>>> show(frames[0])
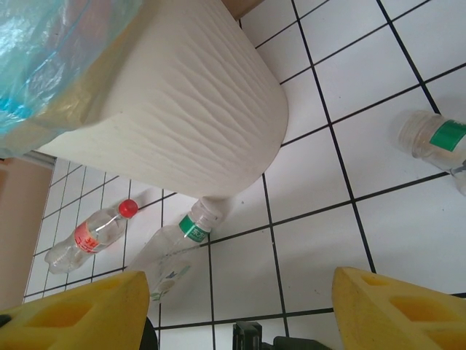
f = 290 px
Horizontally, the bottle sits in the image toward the left.
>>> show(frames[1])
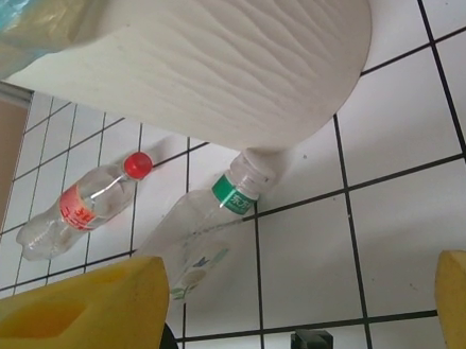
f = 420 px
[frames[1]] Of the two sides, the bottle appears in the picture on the left.
